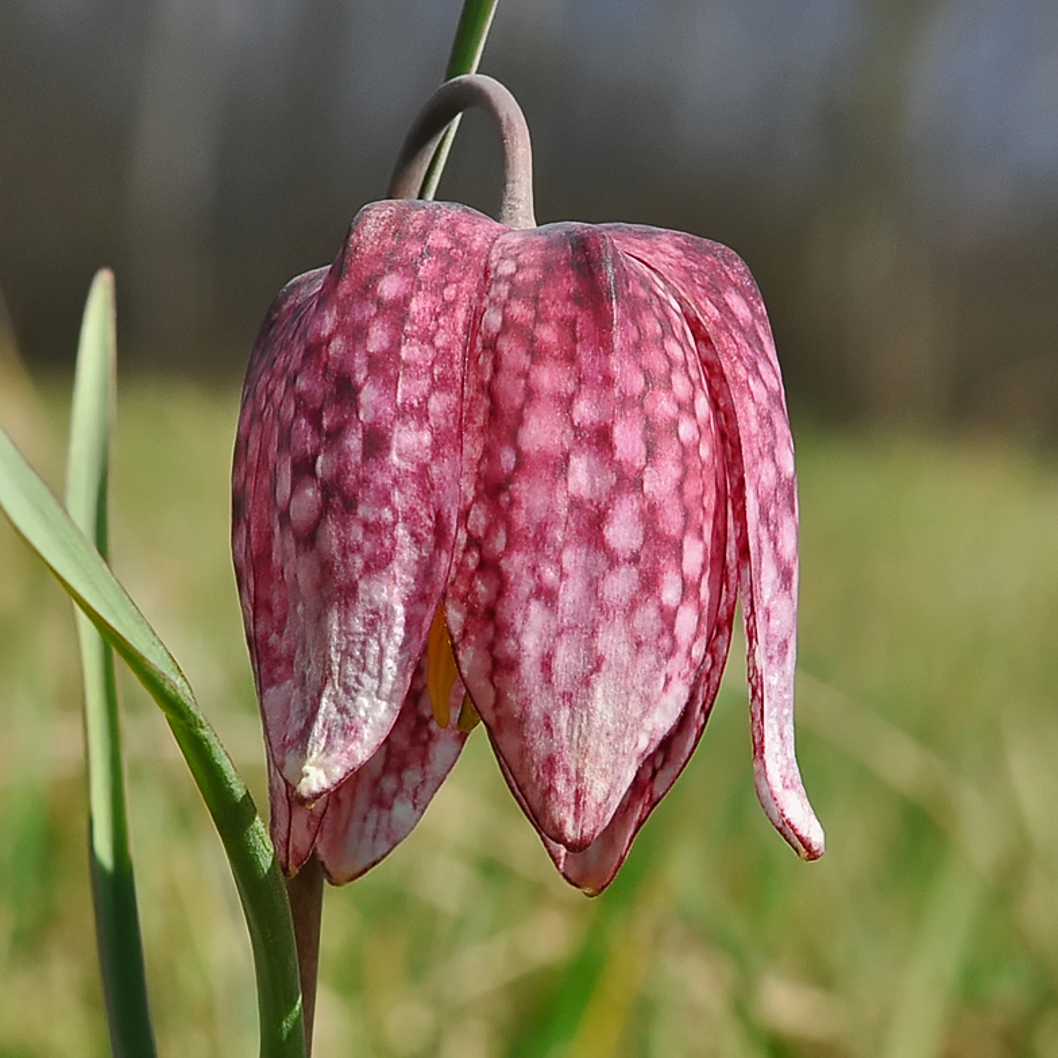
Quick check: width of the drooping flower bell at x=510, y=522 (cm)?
3.2 cm.
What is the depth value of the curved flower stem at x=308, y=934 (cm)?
13.6 cm.
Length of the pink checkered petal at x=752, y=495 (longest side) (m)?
0.037 m.
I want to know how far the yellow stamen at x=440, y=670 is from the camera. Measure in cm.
14.0 cm.
